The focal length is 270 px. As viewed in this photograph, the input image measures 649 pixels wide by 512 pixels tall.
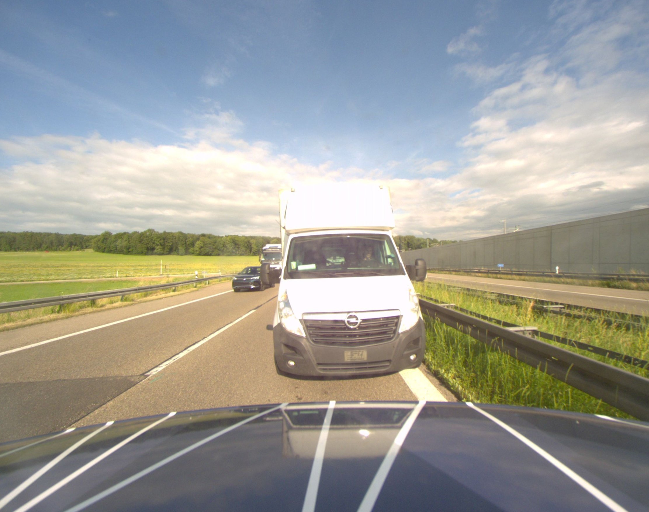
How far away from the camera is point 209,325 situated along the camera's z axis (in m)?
7.87

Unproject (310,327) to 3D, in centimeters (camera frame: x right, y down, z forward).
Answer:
(-15, 82, 303)

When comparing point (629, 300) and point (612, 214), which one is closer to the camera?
point (629, 300)

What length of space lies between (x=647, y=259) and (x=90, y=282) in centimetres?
6964

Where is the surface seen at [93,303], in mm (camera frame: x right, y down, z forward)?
(-9534, 1963, 11249)

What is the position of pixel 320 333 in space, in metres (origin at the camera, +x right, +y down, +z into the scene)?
(-0.04, 0.87, 2.93)

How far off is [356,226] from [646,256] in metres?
29.0

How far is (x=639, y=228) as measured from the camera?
20.4m

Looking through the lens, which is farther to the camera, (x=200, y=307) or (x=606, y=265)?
(x=606, y=265)

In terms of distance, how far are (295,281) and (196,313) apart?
8.02m

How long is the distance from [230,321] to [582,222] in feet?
108

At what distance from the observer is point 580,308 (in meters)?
9.47

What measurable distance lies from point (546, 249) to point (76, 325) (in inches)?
1540

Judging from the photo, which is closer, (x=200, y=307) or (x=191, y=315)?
(x=191, y=315)

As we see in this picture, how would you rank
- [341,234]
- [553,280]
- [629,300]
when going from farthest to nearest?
1. [553,280]
2. [629,300]
3. [341,234]

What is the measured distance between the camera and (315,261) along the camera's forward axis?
5198mm

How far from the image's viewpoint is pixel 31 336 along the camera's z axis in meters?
7.52

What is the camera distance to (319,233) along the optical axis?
4350mm

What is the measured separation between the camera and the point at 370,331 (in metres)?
2.98

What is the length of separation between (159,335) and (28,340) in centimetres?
346

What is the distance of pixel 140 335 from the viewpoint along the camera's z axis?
6.99 meters

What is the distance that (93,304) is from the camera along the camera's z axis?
11.2m

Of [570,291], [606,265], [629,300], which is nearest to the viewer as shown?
[629,300]
